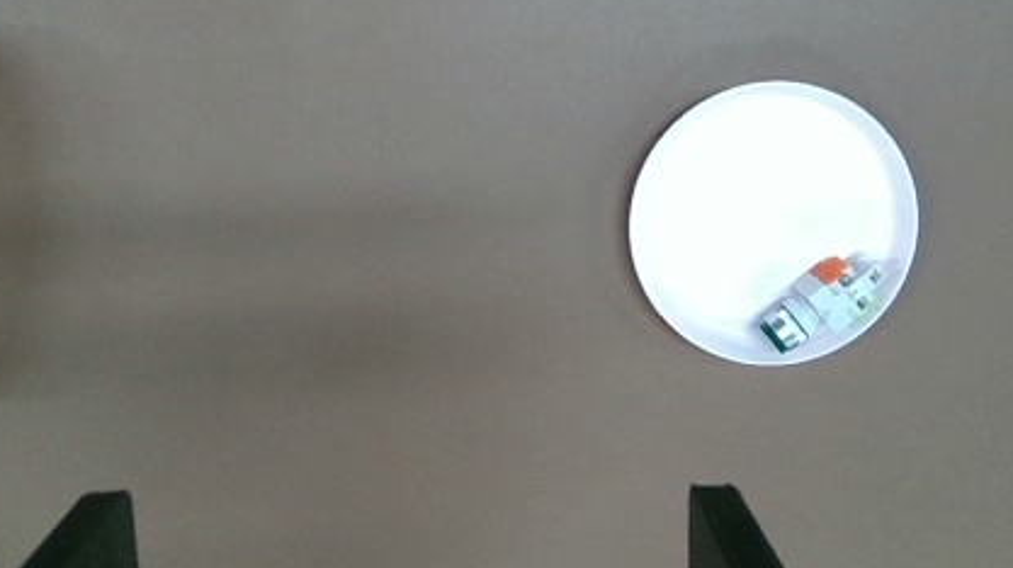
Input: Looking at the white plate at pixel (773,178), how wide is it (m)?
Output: approx. 0.185 metres
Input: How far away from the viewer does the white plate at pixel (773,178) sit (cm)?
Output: approx. 61.2 centimetres
